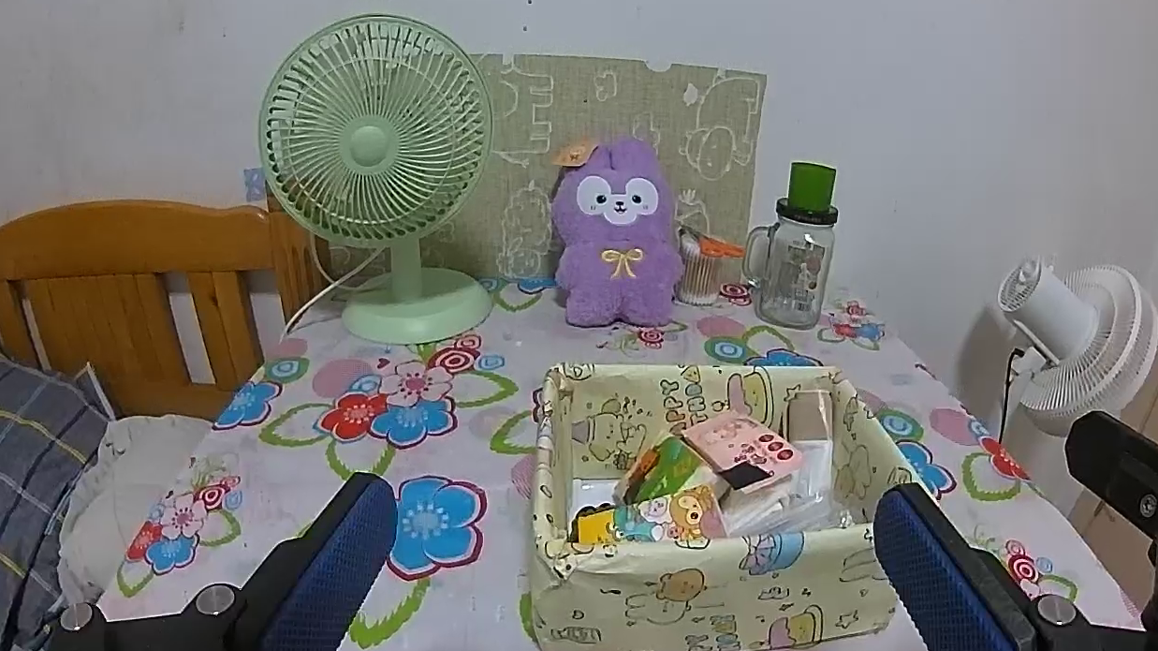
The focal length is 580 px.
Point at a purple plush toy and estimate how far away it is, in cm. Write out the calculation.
Pixel: (617, 244)
Edges: (557, 238), (676, 229)
Apparent span = √((676 − 557)² + (238 − 229)²) = 119 px
True span ≈ 13.3 cm
Distance from the camera = focal length × true span ÷ apparent span = 580 × 13.3 ÷ 119 = 64.8 cm
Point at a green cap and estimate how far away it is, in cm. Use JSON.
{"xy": [813, 187], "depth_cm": 59.3}
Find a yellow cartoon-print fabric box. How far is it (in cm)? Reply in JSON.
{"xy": [711, 581], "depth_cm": 22.4}
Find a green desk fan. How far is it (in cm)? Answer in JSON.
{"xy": [378, 183], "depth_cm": 44.6}
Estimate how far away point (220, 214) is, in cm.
60.5
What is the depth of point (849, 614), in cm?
26.0
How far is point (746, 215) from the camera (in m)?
0.740
